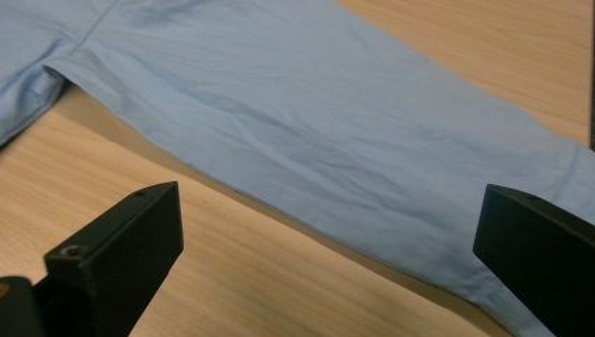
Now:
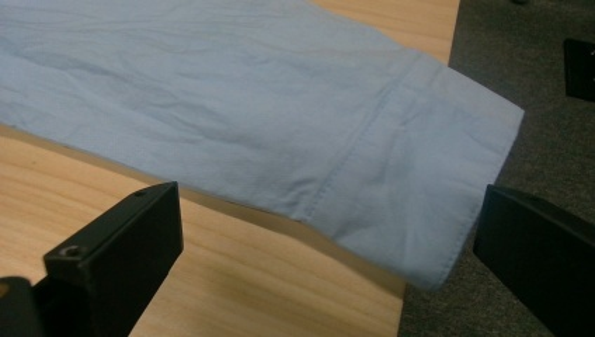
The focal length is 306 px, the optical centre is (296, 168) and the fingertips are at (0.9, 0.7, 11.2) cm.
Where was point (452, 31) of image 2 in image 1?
[588, 117]
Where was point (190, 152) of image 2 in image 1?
[368, 218]
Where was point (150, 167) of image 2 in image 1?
[324, 226]
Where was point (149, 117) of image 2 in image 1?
[320, 175]
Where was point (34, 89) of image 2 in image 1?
[200, 127]
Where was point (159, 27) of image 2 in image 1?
[317, 81]
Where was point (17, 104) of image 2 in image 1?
[187, 141]
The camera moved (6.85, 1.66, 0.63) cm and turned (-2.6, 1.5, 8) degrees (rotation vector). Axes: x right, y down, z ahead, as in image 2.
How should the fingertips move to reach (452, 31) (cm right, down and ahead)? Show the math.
In image 1: (588, 117)
Lens distortion: small
Corrected for the turn = (588, 117) rotated by (2.6, -1.5, -8) degrees = (566, 65)
Disparity in x = 566 − 452 = 114 px
Pixels from centre = 566 − 296 = 270 px
Depth = (focal length × move right − pixels from centre × move ahead) / disparity = (306 × 6.85 − 270 × 0.63) / 114 = (2096.1 − 170.1) / 114 = 1926 / 114 = 16.9 cm
Right of the camera = (x − centre x) × depth / focal length = (452 − 296) × 16.9 / 306 = 8.6 cm
Down from the camera = (y − centre y) × depth / focal length = (31 − 168) × 16.9 / 306 = -7.6 cm
From the fingertips = (right, down, depth) − fingertips = (8.6, -7.6, 16.9) − (0.9, 0.7, 11.2) = (7.7, -8.3, 5.7) cm
Between the fingers? no
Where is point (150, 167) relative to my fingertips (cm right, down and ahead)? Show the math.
In image 1: (324, 226)
Lens distortion: small
Corrected for the turn = (324, 226) rotated by (2.6, -1.5, -8) degrees = (323, 208)
Disparity in x = 323 − 150 = 173 px
Pixels from centre = 323 − 296 = 27 px
Depth = (focal length × move right − pixels from centre × move ahead) / disparity = (306 × 6.85 − 27 × 0.63) / 173 = (2096.1 − 17.01) / 173 = 2079.09 / 173 = 12.0 cm
Right of the camera = (x − centre x) × depth / focal length = (150 − 296) × 12.0 / 306 = -5.7 cm
Down from the camera = (y − centre y) × depth / focal length = (167 − 168) × 12.0 / 306 = 0.0 cm
From the fingertips = (right, down, depth) − fingertips = (-5.7, 0.0, 12.0) − (0.9, 0.7, 11.2) = (-6.6, -0.7, 0.8) cm
Between the fingers? no
